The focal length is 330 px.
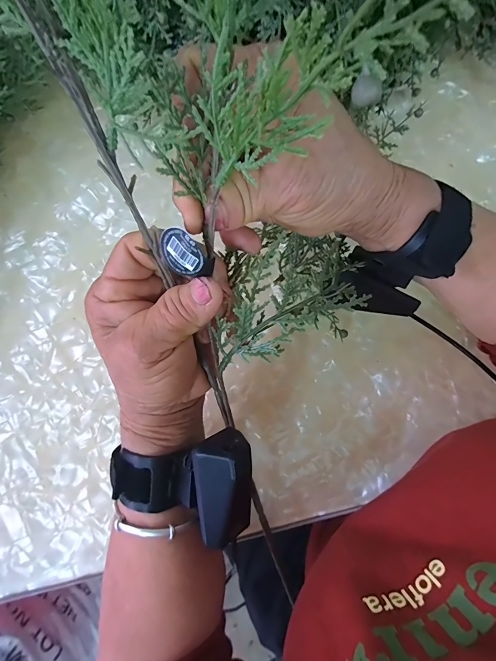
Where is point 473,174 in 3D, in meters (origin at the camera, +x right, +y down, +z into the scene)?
(0.217, -0.150, 0.313)

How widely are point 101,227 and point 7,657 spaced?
2.305ft

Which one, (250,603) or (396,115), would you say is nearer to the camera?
(396,115)

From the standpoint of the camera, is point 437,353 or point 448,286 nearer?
point 448,286

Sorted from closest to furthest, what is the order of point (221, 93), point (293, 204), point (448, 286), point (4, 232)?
point (221, 93), point (293, 204), point (448, 286), point (4, 232)

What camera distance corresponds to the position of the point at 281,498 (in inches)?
10.55

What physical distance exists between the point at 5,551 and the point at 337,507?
10.51 inches

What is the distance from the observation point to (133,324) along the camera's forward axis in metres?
0.167

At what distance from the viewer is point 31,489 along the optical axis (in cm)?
26.5

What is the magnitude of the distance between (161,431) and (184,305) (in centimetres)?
8.5

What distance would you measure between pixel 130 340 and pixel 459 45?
43.4 cm

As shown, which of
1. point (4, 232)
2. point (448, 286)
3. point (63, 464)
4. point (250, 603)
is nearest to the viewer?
point (448, 286)

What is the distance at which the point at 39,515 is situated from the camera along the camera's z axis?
0.861 ft

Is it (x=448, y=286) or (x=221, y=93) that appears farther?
(x=448, y=286)

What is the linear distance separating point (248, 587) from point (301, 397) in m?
0.293

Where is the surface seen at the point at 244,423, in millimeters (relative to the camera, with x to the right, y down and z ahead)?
(-3, 80, 279)

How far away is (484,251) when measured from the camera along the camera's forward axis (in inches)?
7.76

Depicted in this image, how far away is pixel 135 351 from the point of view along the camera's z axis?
16.3cm

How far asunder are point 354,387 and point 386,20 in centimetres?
32.2

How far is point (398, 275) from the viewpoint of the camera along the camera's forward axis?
0.707ft

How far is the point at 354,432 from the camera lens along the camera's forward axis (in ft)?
0.904

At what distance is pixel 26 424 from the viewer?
0.902ft

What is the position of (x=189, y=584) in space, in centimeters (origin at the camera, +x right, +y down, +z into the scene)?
(-3.7, 15.9, 20.3)
